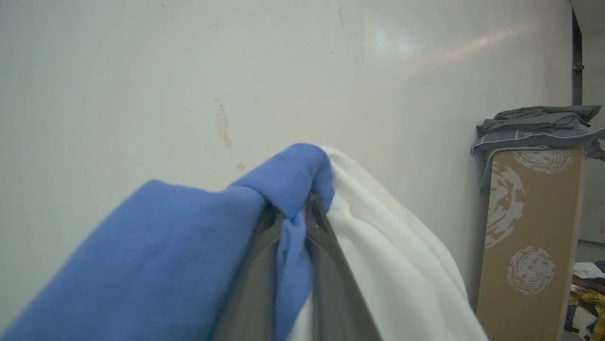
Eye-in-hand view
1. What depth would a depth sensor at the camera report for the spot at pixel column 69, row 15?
approx. 290 mm
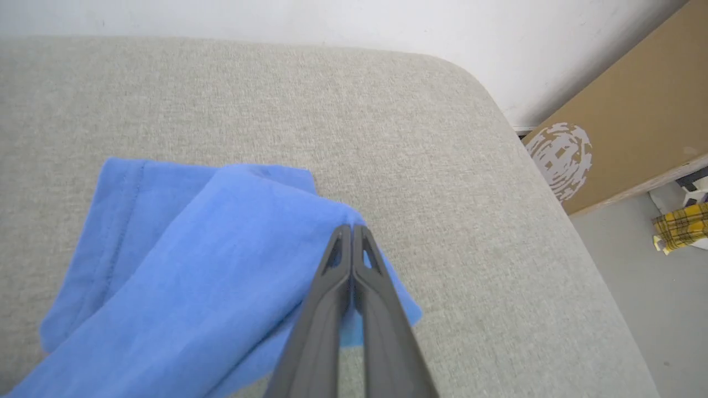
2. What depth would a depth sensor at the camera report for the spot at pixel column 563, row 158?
approx. 656 mm
